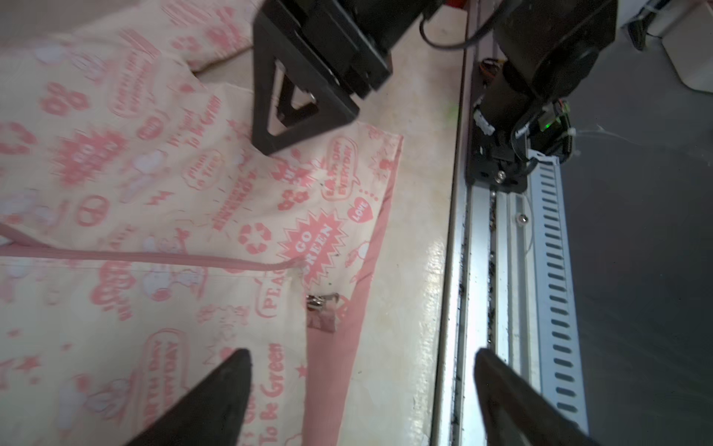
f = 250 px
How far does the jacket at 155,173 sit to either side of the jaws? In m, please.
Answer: left: 0.206
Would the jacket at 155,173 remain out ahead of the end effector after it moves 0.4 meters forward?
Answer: no
